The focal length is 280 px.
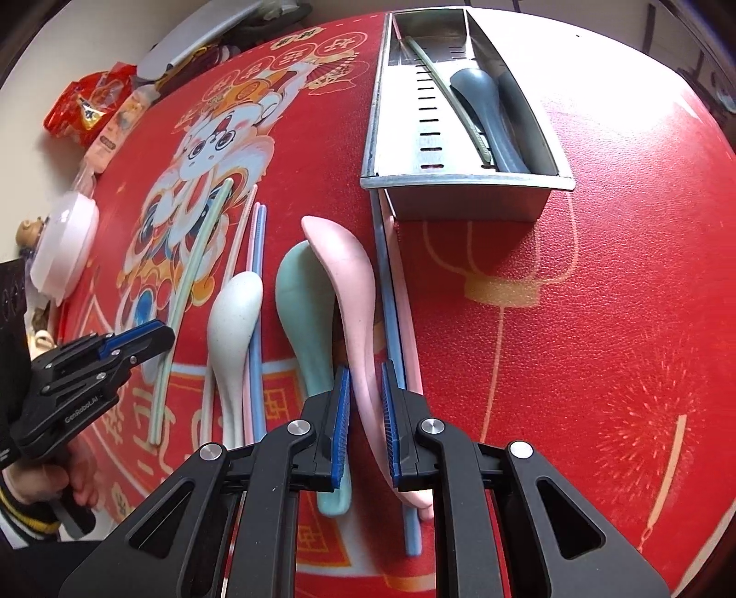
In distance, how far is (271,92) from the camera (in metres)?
0.25

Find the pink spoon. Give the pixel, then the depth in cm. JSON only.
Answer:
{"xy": [350, 276], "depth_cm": 11.9}

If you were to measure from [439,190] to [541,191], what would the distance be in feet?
0.16

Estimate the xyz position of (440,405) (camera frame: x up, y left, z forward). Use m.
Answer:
(-0.046, -0.035, 0.122)

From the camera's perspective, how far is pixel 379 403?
115mm

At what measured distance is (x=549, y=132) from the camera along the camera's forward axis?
0.10m

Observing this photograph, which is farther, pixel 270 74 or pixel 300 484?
pixel 270 74

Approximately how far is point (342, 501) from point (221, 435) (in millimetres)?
90

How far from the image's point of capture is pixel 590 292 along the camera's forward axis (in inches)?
4.39

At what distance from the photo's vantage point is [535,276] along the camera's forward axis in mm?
123

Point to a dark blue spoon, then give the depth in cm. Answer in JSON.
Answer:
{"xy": [479, 92], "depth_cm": 14.5}

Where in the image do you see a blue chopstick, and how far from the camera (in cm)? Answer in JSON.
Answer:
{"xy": [391, 299], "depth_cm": 13.9}

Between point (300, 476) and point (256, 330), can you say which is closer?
point (300, 476)

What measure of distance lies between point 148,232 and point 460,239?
309mm

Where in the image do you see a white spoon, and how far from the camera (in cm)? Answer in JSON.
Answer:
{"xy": [232, 318], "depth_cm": 14.5}

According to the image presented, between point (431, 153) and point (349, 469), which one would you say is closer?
point (349, 469)

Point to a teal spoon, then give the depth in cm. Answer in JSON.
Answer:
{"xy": [299, 299], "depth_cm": 13.6}

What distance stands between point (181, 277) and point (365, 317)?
17.0 cm

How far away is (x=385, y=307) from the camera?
0.456 feet

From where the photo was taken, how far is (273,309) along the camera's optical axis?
16.1 centimetres

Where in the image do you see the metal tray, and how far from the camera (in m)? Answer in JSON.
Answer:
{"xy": [465, 200], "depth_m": 0.123}

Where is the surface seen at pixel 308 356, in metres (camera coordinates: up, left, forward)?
(-0.025, 0.027, 0.136)

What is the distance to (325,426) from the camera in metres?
0.08
